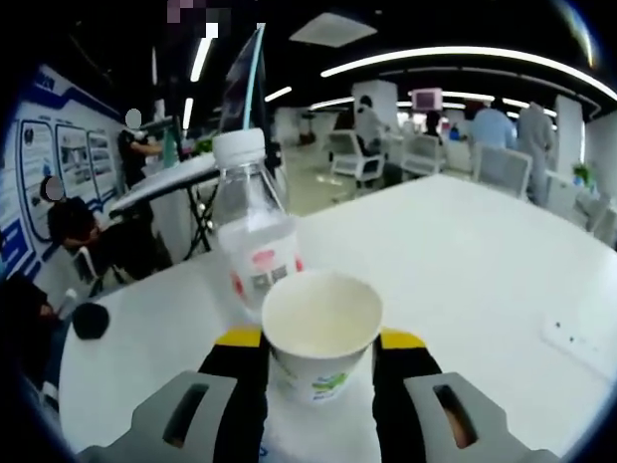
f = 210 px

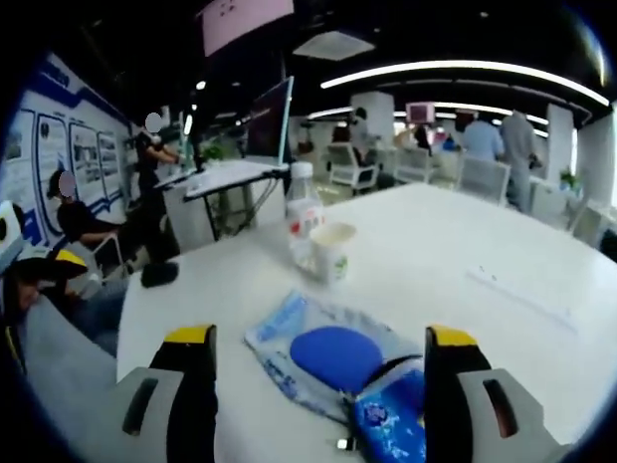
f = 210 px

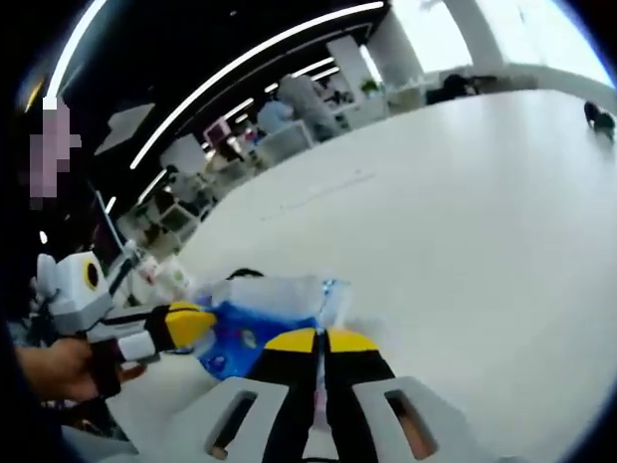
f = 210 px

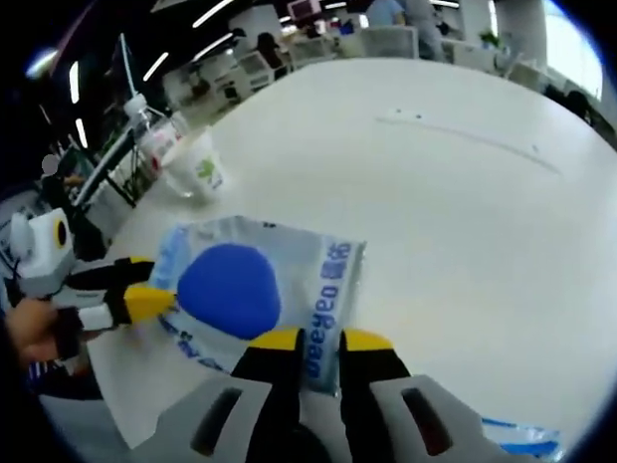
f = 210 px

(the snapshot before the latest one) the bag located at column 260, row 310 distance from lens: 151 mm
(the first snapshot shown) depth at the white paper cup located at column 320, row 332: 89 mm
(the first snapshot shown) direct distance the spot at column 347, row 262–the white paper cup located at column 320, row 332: 201 mm
